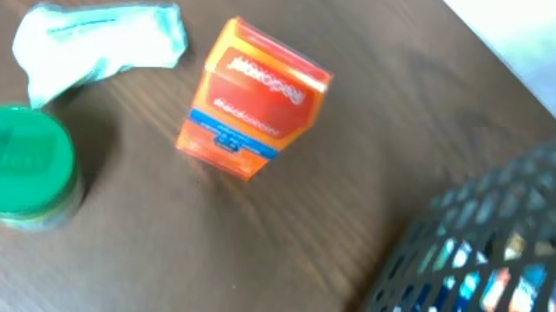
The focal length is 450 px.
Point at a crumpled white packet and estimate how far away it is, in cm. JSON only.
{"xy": [96, 39], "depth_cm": 34.1}
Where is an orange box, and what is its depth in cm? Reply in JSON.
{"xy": [254, 96], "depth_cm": 27.0}
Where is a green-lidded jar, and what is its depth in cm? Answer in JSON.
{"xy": [11, 162], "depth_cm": 26.2}
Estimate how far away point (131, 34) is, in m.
0.353
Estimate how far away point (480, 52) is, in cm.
51.8
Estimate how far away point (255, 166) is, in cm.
36.1
